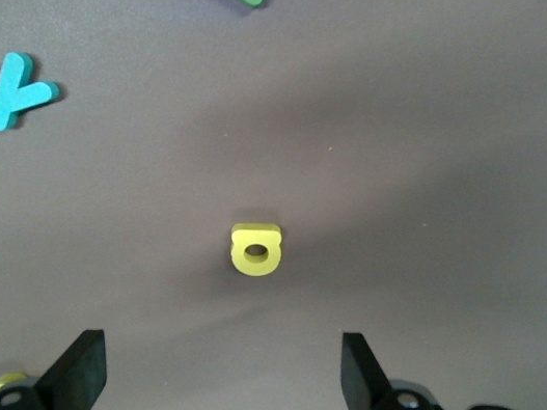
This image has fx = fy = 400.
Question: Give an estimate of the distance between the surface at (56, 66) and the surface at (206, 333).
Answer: 0.152m

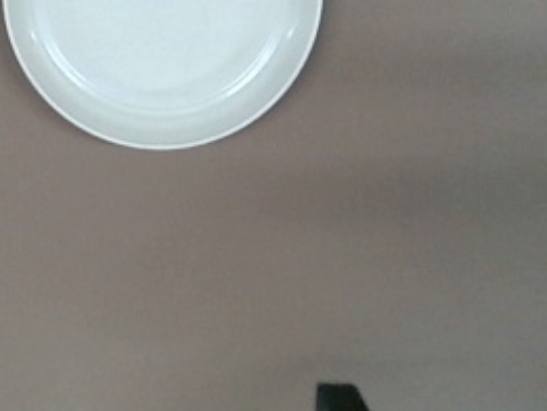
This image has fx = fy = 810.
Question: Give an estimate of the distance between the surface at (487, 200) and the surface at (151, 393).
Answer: 0.283m

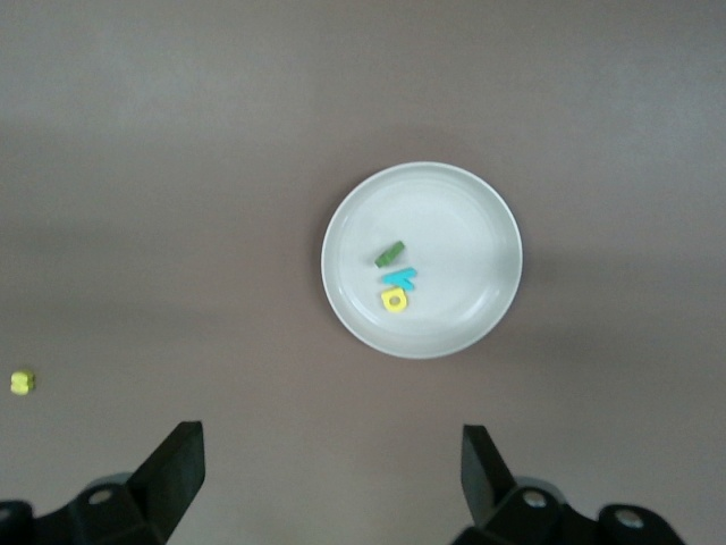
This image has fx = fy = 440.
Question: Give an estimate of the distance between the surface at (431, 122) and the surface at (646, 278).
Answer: 0.278m

